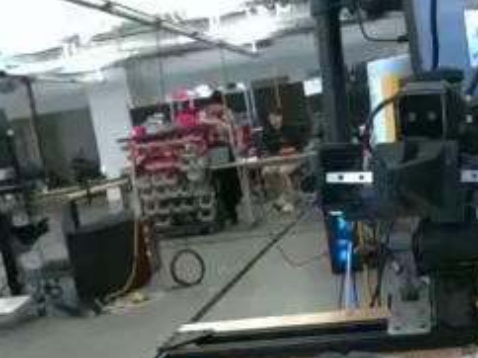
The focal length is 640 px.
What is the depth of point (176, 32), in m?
4.979
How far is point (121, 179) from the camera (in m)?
5.080
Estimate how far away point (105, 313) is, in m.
4.088
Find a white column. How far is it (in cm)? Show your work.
Pixel: (109, 95)
Edges: (106, 85), (123, 167)
Apparent size = √((123 - 106)² + (167 - 85)²) = 84 px
Real size ≈ 65.5 cm
Depth = focal length · real size / apparent size = 640 · 65.5 / 84 = 499.0 cm
